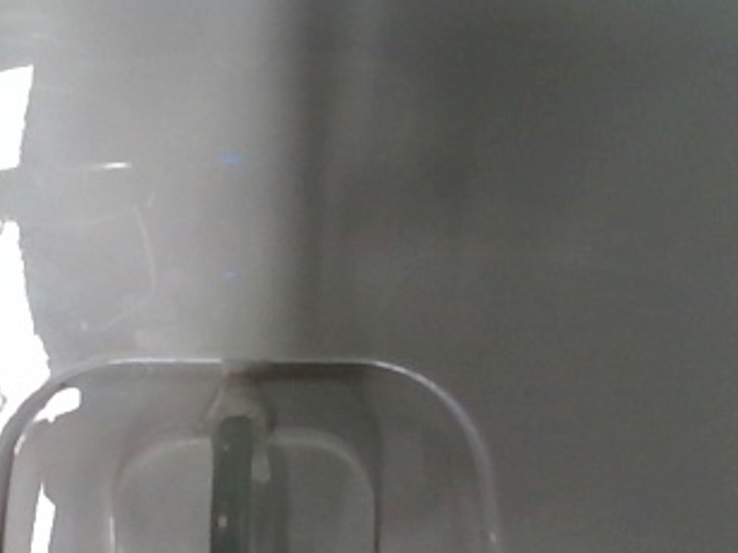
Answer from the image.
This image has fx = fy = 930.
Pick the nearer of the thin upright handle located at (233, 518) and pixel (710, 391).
The thin upright handle located at (233, 518).

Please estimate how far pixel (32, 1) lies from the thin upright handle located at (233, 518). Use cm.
12.2 cm.

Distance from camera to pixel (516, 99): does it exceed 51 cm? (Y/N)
N.

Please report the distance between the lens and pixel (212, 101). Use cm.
21.4 cm.

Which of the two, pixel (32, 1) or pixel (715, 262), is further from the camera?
Pixel (715, 262).

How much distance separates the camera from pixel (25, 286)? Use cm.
21.6 cm.

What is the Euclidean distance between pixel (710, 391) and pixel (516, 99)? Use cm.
9.1 cm.

